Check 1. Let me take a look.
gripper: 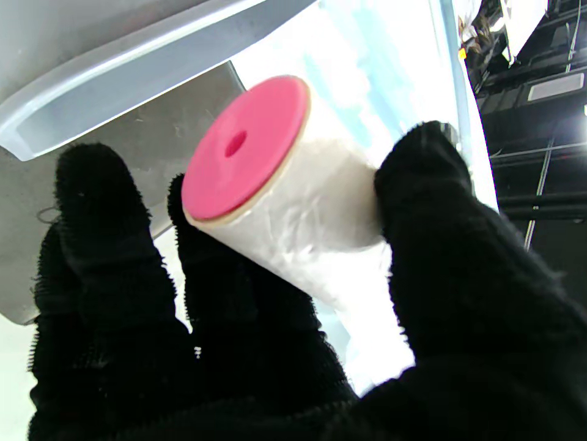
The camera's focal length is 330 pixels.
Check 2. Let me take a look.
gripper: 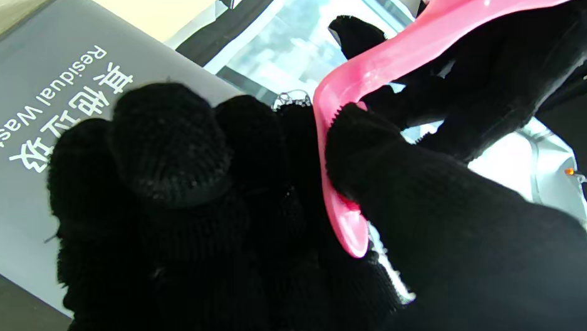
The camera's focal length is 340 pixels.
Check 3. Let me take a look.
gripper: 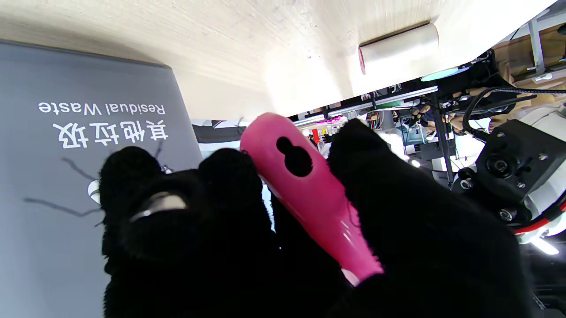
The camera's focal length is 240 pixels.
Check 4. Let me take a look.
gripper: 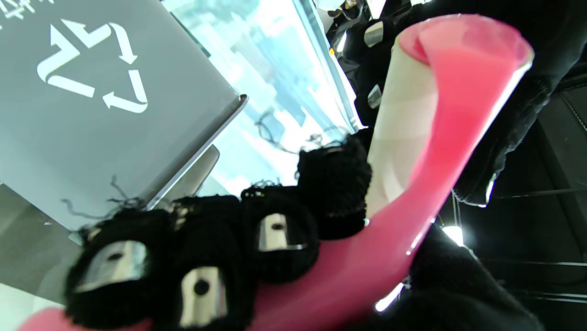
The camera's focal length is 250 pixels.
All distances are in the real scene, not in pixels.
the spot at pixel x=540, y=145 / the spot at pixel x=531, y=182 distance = 15.5 in
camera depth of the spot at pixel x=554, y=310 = 70.0 in
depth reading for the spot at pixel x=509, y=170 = 95.4 in
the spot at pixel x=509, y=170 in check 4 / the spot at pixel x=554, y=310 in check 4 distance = 48.3 in
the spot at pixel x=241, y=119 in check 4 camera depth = 25.6 in
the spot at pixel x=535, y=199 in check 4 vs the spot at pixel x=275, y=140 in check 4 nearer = The spot at pixel x=275, y=140 in check 4
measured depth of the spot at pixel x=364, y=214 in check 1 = 3.6 in
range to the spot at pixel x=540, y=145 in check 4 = 92.1 in
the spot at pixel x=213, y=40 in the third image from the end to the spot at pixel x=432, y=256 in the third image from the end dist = 29.0 in
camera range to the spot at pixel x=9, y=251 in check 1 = 10.0 in
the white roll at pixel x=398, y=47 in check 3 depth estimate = 14.3 in
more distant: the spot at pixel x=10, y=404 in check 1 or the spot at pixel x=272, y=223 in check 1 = The spot at pixel x=10, y=404 in check 1
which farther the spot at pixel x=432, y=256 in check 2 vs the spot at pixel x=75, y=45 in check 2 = The spot at pixel x=75, y=45 in check 2
